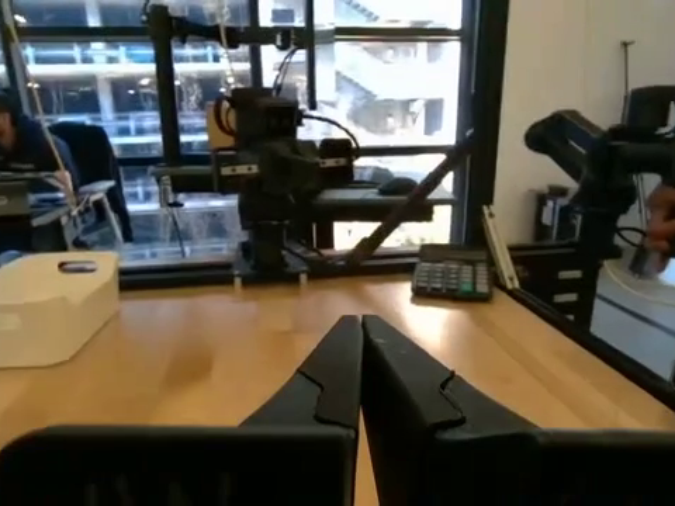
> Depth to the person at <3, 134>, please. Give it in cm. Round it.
230 cm or so.
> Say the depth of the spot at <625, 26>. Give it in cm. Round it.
That's 329 cm.
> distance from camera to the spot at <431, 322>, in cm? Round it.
Somewhere near 60 cm.
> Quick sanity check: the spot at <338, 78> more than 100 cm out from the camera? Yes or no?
Yes.
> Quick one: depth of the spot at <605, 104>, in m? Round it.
About 3.43 m from the camera.
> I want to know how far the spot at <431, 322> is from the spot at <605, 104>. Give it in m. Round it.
Best guess: 3.58 m.
